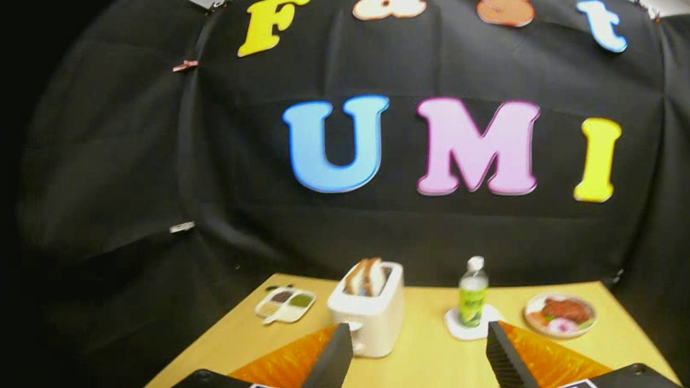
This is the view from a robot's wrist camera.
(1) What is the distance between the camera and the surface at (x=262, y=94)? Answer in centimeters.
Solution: 87.0 centimeters
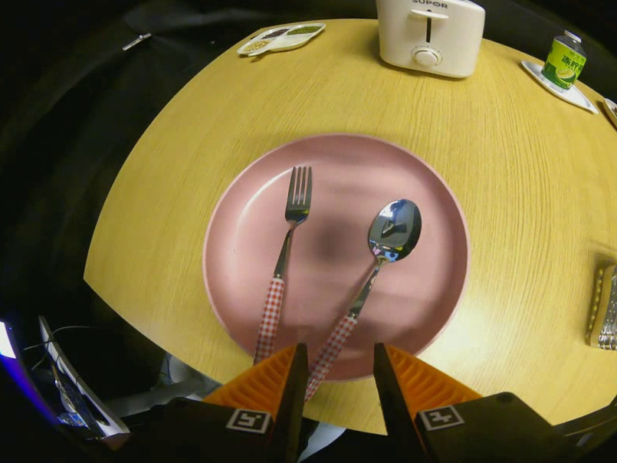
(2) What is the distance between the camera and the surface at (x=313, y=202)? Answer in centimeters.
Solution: 21.9 centimeters
